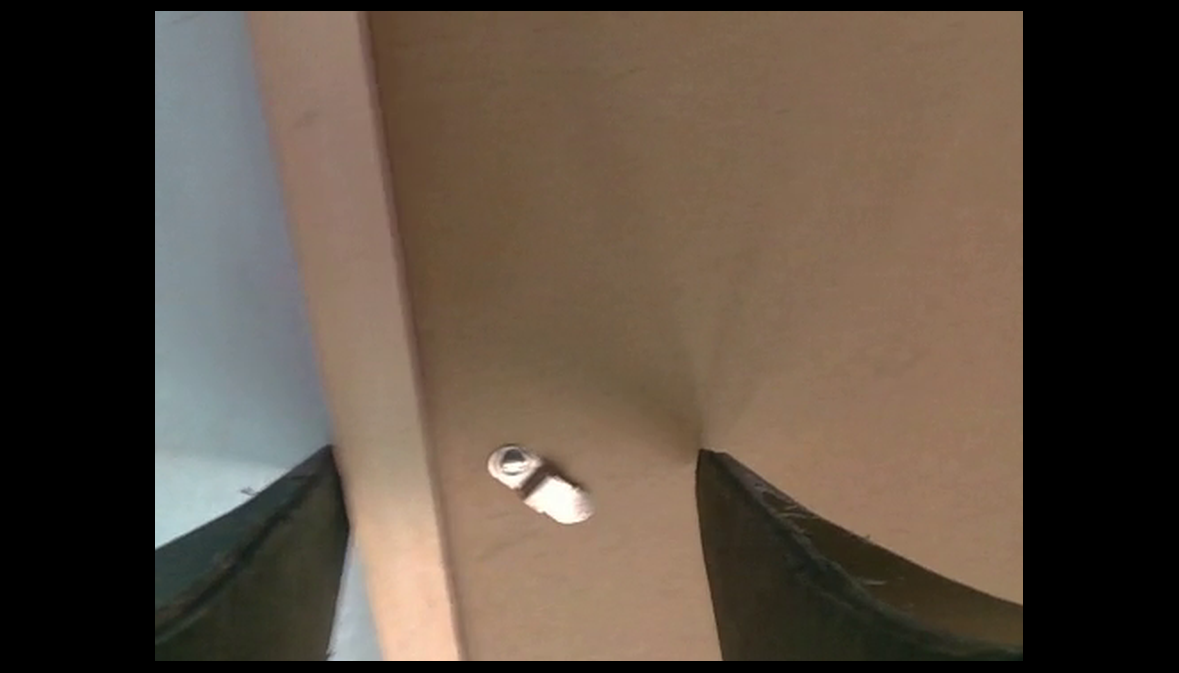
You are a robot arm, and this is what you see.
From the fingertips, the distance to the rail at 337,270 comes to 5.3 cm.
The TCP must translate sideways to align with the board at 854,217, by 5.9 cm to the right.
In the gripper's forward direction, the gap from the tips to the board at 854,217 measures 3.1 cm.
